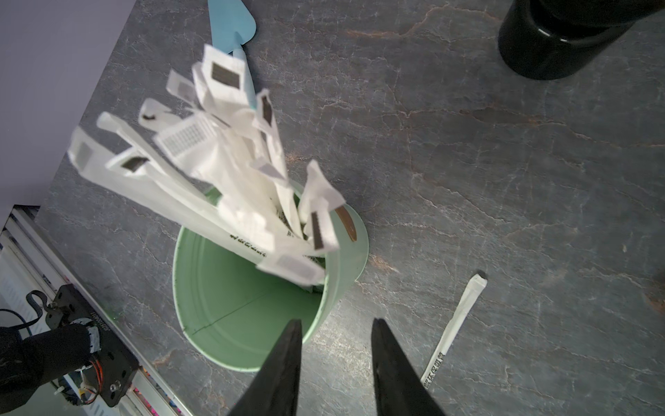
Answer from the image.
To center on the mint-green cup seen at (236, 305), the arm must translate left.
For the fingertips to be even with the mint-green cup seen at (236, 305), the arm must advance 2.6 inches.
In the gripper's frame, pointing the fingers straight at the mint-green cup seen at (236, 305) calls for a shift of 3.0 inches left and 2.4 inches down.
